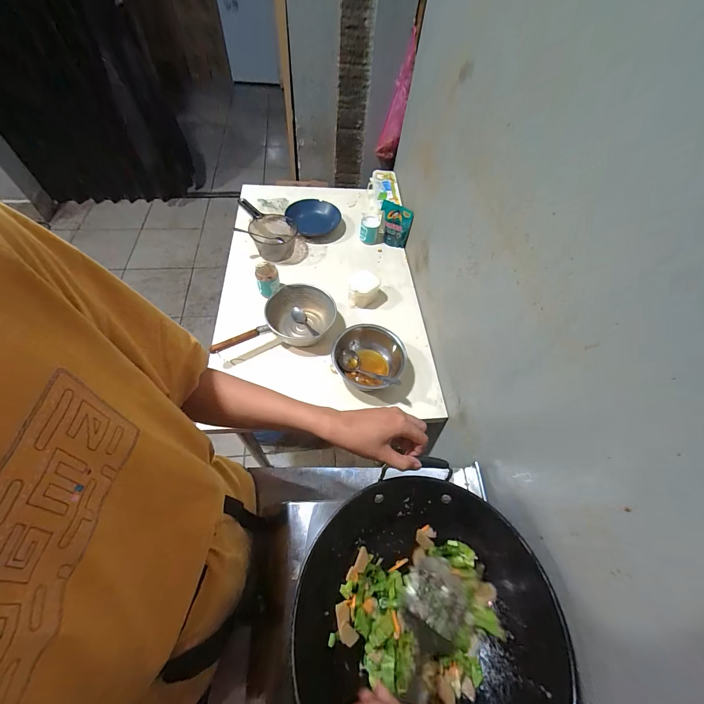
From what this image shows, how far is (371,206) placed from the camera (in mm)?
1172

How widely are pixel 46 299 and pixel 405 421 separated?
0.357 meters

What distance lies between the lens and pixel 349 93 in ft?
5.368

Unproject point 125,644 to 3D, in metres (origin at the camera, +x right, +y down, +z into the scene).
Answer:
(-0.178, 0.229, 0.236)

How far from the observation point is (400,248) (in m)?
1.080

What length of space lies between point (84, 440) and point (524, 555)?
0.494 metres

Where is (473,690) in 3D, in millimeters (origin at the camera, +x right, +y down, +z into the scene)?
(143, 398, 354)

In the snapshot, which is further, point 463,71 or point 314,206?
point 314,206

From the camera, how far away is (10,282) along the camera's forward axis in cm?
18.2

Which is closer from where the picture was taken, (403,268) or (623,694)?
(623,694)

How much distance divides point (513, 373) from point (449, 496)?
0.251 meters

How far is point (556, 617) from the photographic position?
0.359 meters

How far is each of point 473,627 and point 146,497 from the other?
1.403 ft

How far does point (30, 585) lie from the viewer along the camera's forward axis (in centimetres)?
17.3

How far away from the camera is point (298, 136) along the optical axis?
1852mm

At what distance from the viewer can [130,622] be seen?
241 mm

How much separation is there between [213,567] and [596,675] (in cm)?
47.0

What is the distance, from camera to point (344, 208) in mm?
1209

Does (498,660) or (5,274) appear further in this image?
(498,660)

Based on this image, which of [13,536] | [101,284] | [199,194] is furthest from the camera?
[199,194]

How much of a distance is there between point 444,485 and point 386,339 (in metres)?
0.434

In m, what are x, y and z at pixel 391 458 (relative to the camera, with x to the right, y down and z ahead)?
(0.049, 0.135, 0.381)

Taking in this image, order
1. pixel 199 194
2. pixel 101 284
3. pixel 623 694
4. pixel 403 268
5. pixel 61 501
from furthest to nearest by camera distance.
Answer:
pixel 199 194, pixel 403 268, pixel 623 694, pixel 101 284, pixel 61 501
